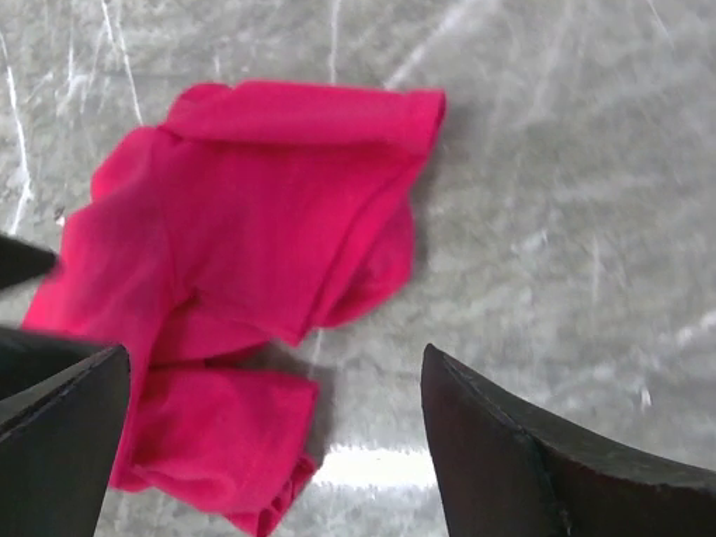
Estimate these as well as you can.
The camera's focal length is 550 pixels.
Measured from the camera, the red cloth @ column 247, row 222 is 0.268 m away.
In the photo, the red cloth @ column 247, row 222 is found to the left of the gripper.
